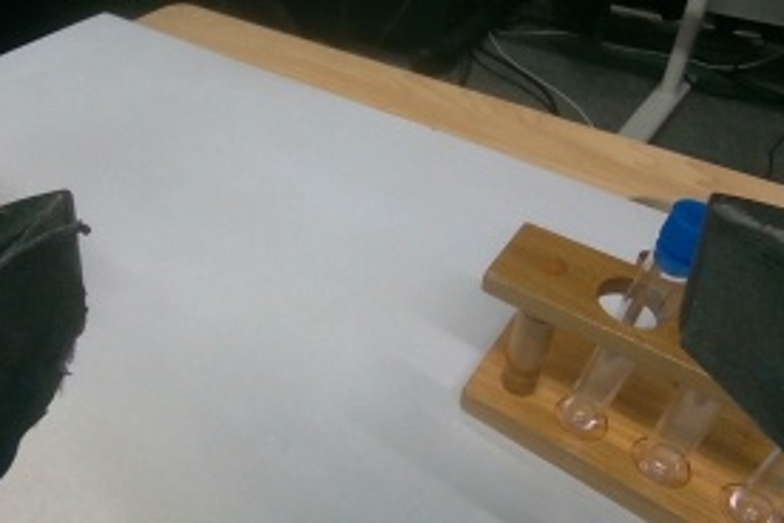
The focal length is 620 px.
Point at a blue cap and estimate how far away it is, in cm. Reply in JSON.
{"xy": [680, 234], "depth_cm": 17.6}
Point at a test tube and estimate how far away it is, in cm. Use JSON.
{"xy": [776, 490], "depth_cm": 20.3}
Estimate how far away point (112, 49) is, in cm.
58.2
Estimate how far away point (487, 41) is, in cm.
199.2
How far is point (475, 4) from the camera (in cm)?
190.0
